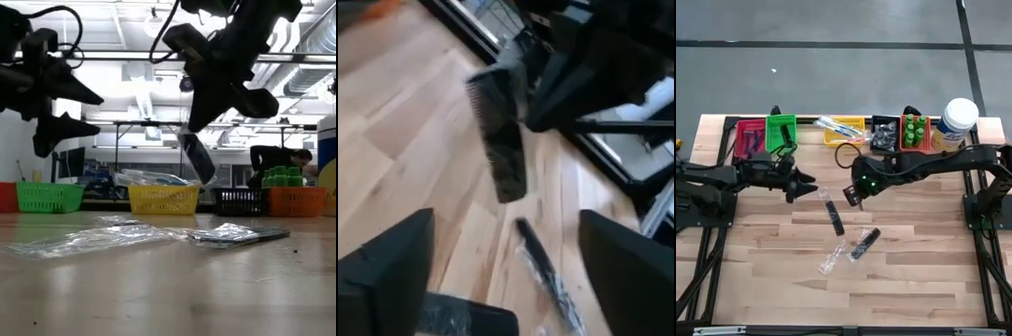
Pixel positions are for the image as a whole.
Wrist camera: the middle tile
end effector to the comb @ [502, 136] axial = 11.9 cm
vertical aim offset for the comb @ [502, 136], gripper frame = 0.4 cm up
